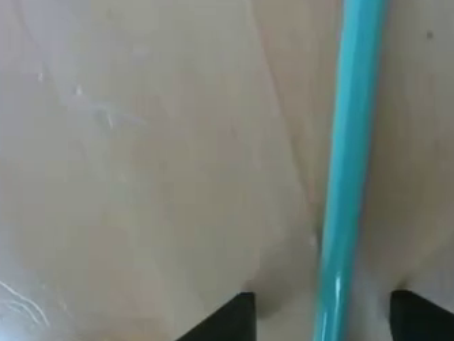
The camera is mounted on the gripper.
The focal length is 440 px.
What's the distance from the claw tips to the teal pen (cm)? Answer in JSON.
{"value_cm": 5.6}
